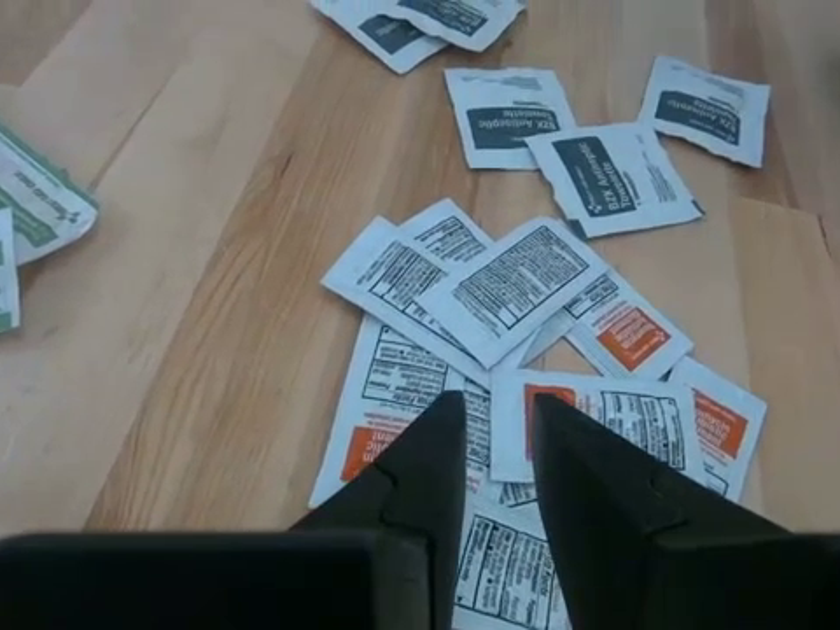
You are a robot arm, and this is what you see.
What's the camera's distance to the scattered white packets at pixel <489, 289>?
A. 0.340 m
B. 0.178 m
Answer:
B
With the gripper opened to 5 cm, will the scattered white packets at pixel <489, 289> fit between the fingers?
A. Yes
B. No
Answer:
A
